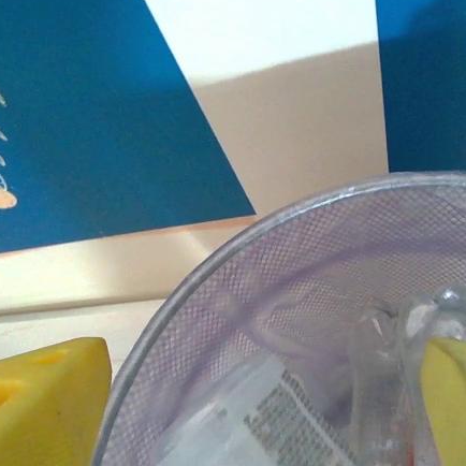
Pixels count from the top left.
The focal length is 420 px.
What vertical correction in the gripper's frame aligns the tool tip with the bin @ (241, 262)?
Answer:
down: 4.4 cm
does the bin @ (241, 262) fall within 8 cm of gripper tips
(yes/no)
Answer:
no
